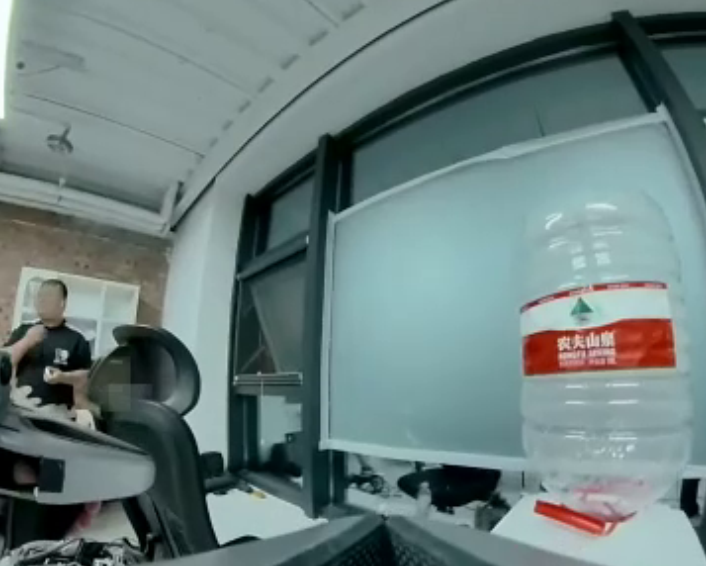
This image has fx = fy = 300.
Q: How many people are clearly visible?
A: One person
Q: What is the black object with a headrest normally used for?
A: It is a chair, used for sitting on.
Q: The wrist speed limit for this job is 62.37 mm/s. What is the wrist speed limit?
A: The wrist speed limit is 62.37 mm/s.
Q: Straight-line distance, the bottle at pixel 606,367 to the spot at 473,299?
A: 31.7 inches
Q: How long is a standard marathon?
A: About 42.2 kilometres
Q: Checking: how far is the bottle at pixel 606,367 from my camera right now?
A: 9.5 inches
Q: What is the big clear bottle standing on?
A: The big clear bottle is standing on a white surface.
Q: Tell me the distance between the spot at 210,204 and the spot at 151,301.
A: 45.9 inches
